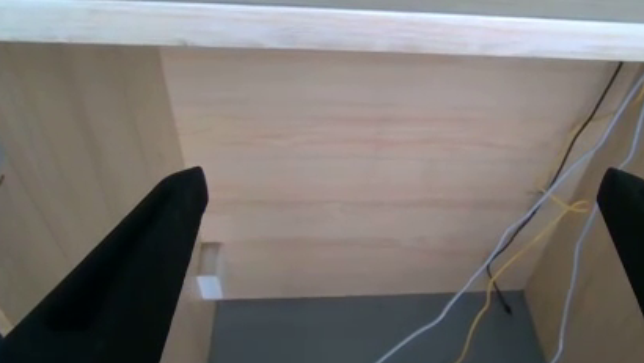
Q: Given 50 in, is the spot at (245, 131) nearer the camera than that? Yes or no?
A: Yes.
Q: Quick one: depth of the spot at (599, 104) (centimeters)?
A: 84.4 cm.
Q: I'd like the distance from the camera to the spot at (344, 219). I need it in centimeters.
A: 102.9 cm.
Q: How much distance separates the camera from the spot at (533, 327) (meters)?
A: 1.163 m.
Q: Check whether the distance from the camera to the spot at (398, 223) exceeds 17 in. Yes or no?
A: Yes.
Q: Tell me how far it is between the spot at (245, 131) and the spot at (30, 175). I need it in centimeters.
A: 45.6 cm.
